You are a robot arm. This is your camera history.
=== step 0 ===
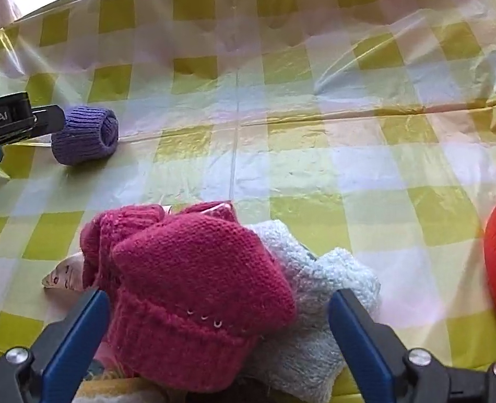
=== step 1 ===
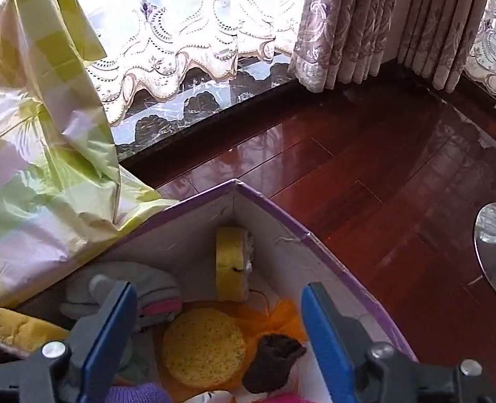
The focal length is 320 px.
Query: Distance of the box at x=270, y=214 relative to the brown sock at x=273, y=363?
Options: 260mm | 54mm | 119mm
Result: 119mm
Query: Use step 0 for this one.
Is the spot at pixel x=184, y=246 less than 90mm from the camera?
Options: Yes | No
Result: No
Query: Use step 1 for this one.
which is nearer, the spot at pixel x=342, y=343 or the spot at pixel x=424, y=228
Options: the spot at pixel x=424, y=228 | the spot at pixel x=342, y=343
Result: the spot at pixel x=342, y=343
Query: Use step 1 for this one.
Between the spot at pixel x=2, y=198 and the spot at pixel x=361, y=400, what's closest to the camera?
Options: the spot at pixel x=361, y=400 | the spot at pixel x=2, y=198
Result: the spot at pixel x=361, y=400
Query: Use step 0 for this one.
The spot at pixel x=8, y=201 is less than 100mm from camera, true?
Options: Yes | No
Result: No
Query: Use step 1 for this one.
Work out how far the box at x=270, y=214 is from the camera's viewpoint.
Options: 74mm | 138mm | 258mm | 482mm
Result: 258mm
